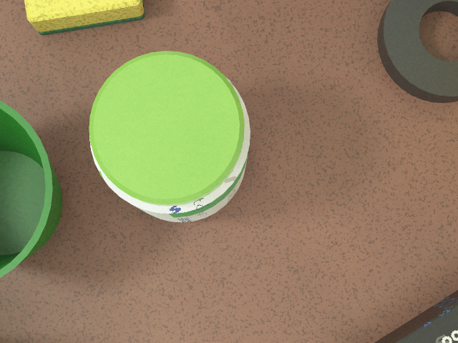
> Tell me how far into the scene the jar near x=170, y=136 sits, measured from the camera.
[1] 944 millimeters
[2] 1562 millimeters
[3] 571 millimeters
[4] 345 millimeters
4
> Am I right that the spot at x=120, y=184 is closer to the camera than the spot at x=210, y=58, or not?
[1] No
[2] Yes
2
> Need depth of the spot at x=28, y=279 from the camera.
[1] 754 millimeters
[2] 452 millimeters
2
